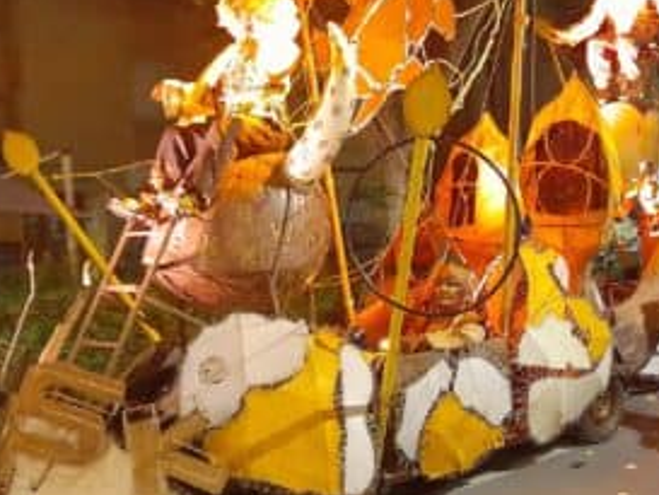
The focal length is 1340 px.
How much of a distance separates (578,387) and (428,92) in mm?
3792

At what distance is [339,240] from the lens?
27.1ft

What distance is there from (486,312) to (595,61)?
3602mm

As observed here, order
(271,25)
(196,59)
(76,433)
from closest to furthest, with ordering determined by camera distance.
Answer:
(76,433) < (271,25) < (196,59)

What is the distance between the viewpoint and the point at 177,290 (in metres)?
8.09

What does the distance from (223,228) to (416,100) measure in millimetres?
2176

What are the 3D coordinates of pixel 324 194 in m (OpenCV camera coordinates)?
(-0.03, -0.33, 8.39)

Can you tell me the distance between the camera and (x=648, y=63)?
11.7 meters

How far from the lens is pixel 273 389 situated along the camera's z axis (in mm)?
7229

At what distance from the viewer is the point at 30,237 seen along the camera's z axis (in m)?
21.5

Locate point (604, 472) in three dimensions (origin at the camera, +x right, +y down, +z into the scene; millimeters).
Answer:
(1889, 1535, 9260)

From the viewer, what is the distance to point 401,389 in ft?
25.7

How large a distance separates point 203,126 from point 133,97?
18144 millimetres

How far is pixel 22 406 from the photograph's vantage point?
6.76 m

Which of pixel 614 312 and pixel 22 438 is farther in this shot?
pixel 614 312

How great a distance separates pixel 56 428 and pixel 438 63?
10.6 ft

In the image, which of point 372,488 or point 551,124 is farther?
point 551,124

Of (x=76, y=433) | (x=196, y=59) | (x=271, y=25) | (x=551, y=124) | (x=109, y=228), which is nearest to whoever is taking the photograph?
(x=76, y=433)

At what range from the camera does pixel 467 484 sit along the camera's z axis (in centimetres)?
902

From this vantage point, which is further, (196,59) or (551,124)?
(196,59)

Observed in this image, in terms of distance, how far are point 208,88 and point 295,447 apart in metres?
2.33

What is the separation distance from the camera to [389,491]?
892 centimetres

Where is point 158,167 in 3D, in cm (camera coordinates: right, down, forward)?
(-101, -47, 788)
